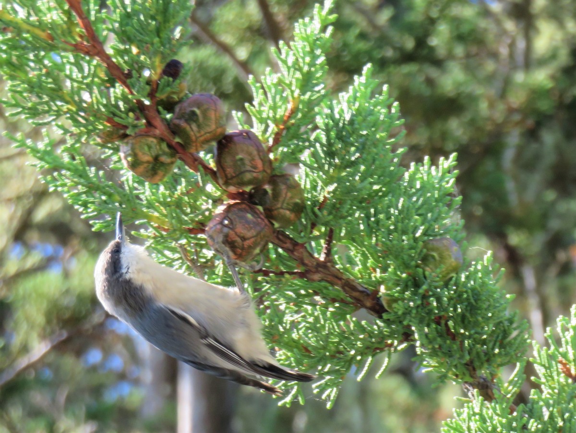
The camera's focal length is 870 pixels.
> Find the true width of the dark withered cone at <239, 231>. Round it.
about 0.03 meters
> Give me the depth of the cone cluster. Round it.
about 0.35 meters
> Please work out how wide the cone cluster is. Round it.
about 0.04 meters
